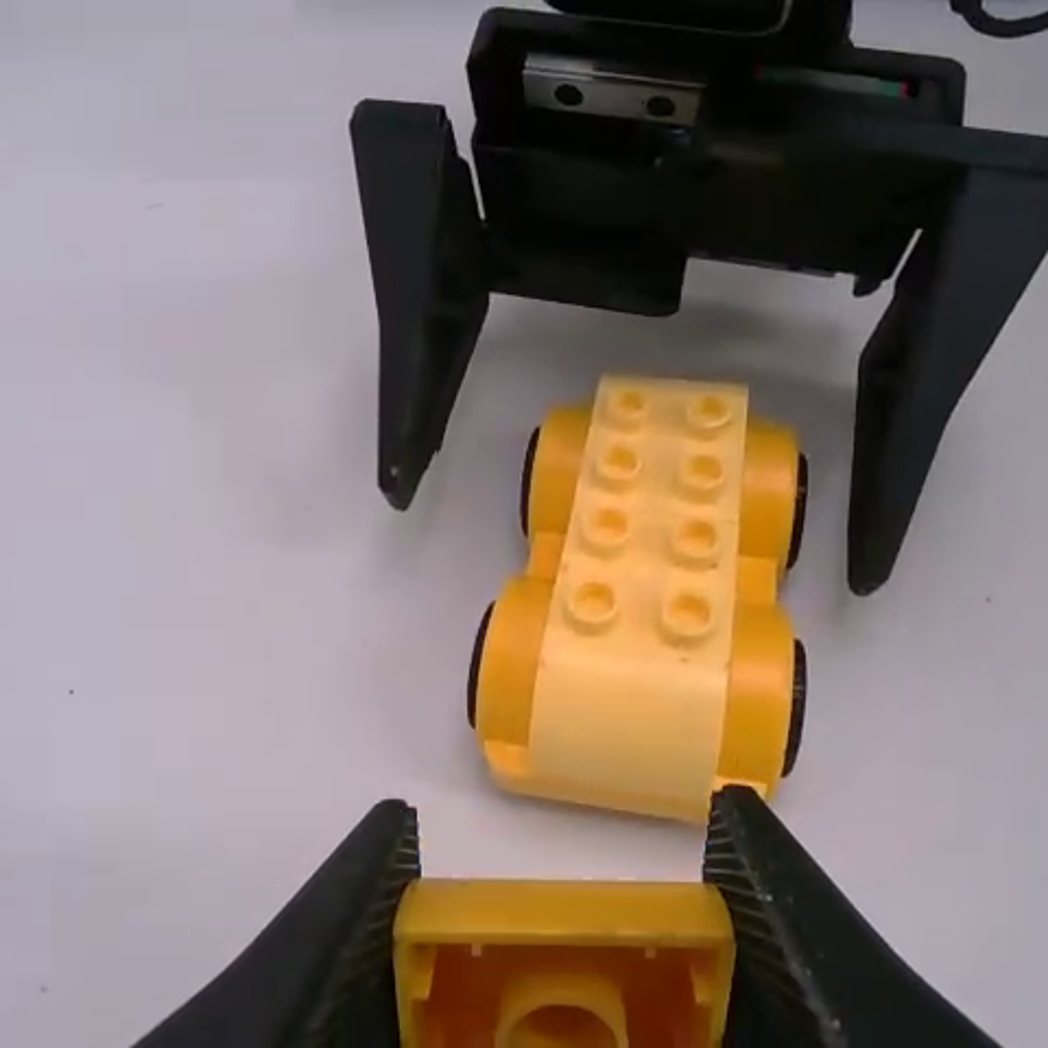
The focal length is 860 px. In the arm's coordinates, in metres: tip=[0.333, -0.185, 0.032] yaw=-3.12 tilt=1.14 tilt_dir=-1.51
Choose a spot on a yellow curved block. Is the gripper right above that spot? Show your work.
Yellow curved block: at (638, 656)
Where the gripper would land: (603, 979)
Gap right in the picture ≈ 0.011 m
Gap up in the picture ≈ 0.041 m
Picture right, in the arm's axes = (cos(yaw), sin(yaw)) = (cos(-3.12), sin(-3.12)) = (-1.000, -0.022)
Picture up, in the arm's axes = (-sin(yaw), cos(yaw)) = (0.022, -1.000)
Move = gap right · picture right + gap up · picture up = 0.011 · (-1.000, -0.022) + 0.041 · (0.022, -1.000) = (-0.010, -0.041) m
New position = tip + move = (0.333, -0.185) + (-0.010, -0.041) = (0.323, -0.226) m
Length of the move = √((-0.010)² + (-0.041)²) = 0.042 m
Lined up (within 0.02 m)? 0.042 ≥ 0.02, so no
